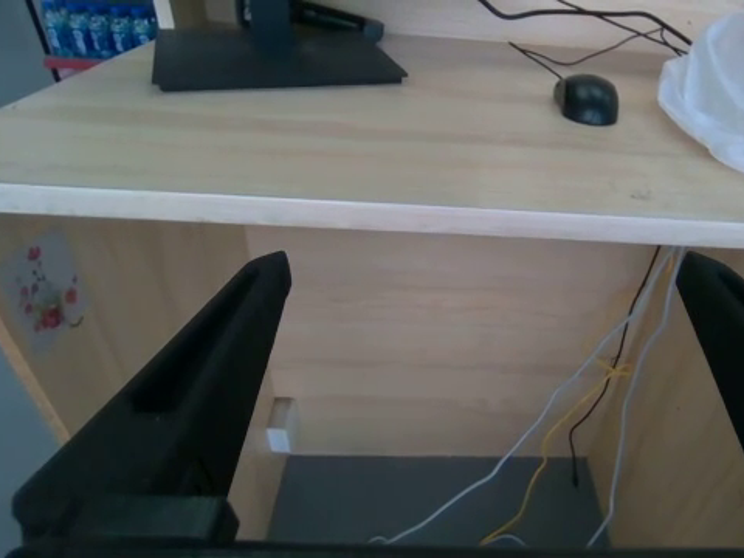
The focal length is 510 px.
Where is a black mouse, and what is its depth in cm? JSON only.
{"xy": [586, 101], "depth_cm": 44.7}
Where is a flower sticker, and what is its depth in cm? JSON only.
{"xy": [45, 287], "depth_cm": 43.9}
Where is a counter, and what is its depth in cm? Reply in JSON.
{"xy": [343, 155], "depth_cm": 35.0}
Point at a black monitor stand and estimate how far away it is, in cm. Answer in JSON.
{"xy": [273, 58], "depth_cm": 49.4}
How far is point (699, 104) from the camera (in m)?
0.421
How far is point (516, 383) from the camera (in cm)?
109.2
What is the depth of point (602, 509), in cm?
115.5
